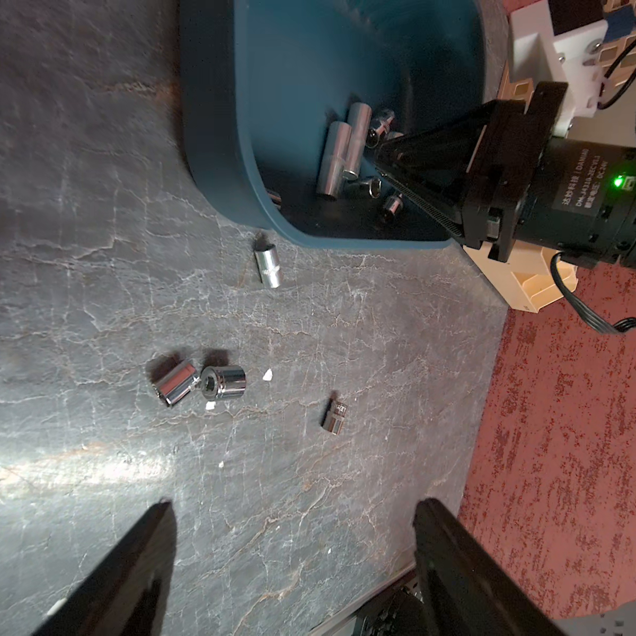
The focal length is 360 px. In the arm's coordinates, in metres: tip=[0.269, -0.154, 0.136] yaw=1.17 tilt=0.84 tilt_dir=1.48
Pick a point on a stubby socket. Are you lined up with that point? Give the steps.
Stubby socket: pixel (175, 380)
Where the gripper would land, going straight down: (112, 380)
Offset right in the picture ≈ 0.027 m
Offset up in the picture ≈ -0.005 m
Picture right, in the arm's axes = (cos(yaw), sin(yaw)) = (cos(1.17), sin(1.17)) = (0.390, 0.921)
Picture up, in the arm's axes = (-sin(yaw), cos(yaw)) = (-0.921, 0.390)
Move = offset right × picture right + offset up × picture up = 0.027 × (0.390, 0.921) + (-0.005) × (-0.921, 0.390) = (0.015, 0.023) m
Goal = tip + move = (0.269, -0.154) + (0.015, 0.023) = (0.284, -0.131) m
Distance to move = √(0.015² + 0.023²) = 0.027 m
Lined up (within 0.02 m)? 0.027 ≥ 0.02, so no
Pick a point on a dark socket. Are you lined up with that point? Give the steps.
Dark socket: pixel (334, 416)
Where the gripper would land, going straight down: (112, 380)
Offset right in the picture ≈ 0.170 m
Offset up in the picture ≈ -0.080 m
Picture right, in the arm's axes = (cos(yaw), sin(yaw)) = (cos(1.17), sin(1.17)) = (0.390, 0.921)
Picture up, in the arm's axes = (-sin(yaw), cos(yaw)) = (-0.921, 0.390)
Move = offset right × picture right + offset up × picture up = 0.170 × (0.390, 0.921) + (-0.080) × (-0.921, 0.390) = (0.140, 0.125) m
Goal = tip + move = (0.269, -0.154) + (0.140, 0.125) = (0.409, -0.029) m
Distance to move = √(0.140² + 0.125²) = 0.188 m
Lined up (within 0.02 m)? 0.188 ≥ 0.02, so no
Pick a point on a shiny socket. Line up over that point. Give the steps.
Shiny socket: pixel (267, 268)
Where the gripper would land, going straight down: (112, 380)
Offset right in the picture ≈ 0.095 m
Offset up in the picture ≈ 0.046 m
Picture right, in the arm's axes = (cos(yaw), sin(yaw)) = (cos(1.17), sin(1.17)) = (0.390, 0.921)
Picture up, in the arm's axes = (-sin(yaw), cos(yaw)) = (-0.921, 0.390)
Move = offset right × picture right + offset up × picture up = 0.095 × (0.390, 0.921) + 0.046 × (-0.921, 0.390) = (-0.005, 0.105) m
Goal = tip + move = (0.269, -0.154) + (-0.005, 0.105) = (0.264, -0.049) m
Distance to move = √((-0.005)² + 0.105²) = 0.105 m
Lined up before the move (within 0.02 m)? 0.105 ≥ 0.02, so no
